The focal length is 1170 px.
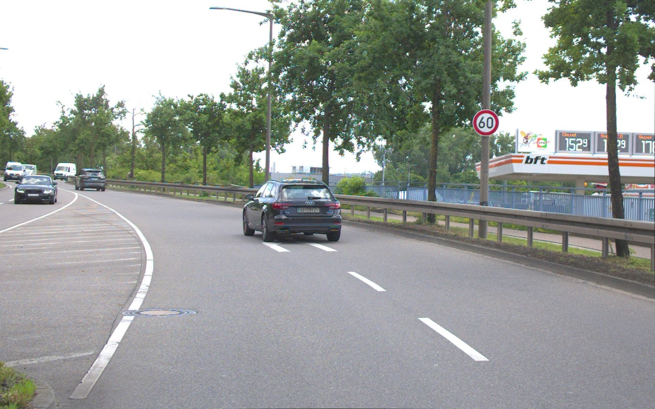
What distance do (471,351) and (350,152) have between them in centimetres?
3614

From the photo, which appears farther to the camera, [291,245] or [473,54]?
[473,54]

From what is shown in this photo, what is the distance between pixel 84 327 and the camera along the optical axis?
12.7 metres

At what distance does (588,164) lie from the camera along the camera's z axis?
165 feet

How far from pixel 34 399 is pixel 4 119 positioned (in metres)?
71.5

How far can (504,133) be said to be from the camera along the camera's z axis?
2607 cm

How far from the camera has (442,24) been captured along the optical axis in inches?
1215

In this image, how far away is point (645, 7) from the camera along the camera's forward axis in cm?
1912

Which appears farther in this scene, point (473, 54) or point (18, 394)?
point (473, 54)

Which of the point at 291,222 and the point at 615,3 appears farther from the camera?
the point at 291,222

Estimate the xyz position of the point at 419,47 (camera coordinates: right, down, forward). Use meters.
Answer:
(2.49, -4.05, 31.10)

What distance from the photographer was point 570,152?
2006 inches

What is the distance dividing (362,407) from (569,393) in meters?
1.60

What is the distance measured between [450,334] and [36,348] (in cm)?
413

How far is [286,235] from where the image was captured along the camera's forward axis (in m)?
26.0

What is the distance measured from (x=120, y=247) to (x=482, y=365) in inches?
657

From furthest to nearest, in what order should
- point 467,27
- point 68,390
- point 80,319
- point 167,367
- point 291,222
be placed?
point 467,27 → point 291,222 → point 80,319 → point 167,367 → point 68,390

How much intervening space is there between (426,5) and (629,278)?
1535cm

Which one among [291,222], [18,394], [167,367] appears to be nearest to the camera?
[18,394]

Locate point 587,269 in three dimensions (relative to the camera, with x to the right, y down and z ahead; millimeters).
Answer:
(4046, 1065, 18023)

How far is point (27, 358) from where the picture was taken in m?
10.7

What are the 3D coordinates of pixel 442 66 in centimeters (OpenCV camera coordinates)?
(297, -337, 2957)

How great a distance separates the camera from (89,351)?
11.0 m
